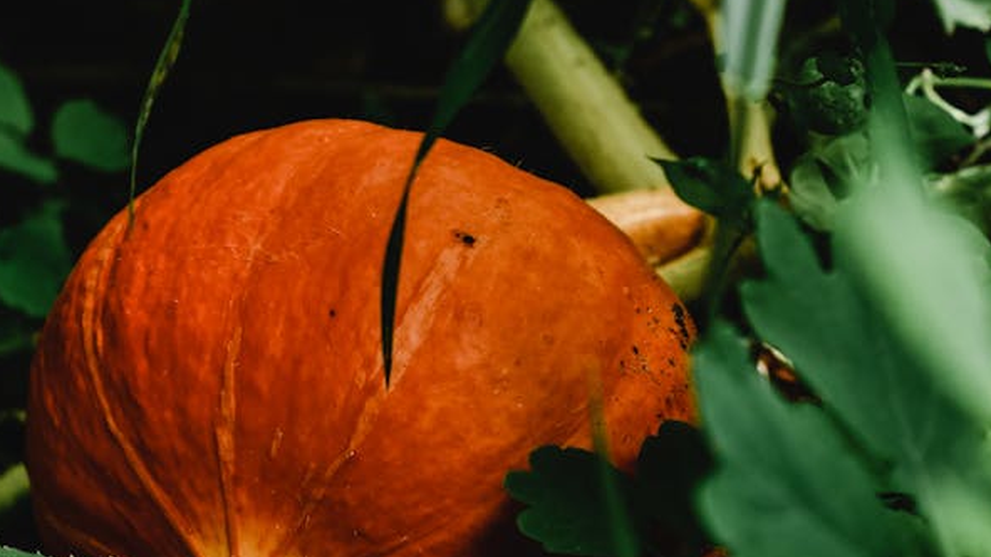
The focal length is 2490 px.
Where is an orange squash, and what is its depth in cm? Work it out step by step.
Position in the image: (311, 425)
Endpoints: (34, 363), (690, 415)
Apparent size = sqrt((690 - 34)**2 + (415 - 363)**2) = 658 px
Real size ~ 17.9 cm
Distance = focal length * real size / apparent size = 2490 * 17.9 / 658 = 67.7 cm
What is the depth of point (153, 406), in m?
0.685
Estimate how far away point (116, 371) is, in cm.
69.8
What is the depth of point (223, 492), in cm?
67.3
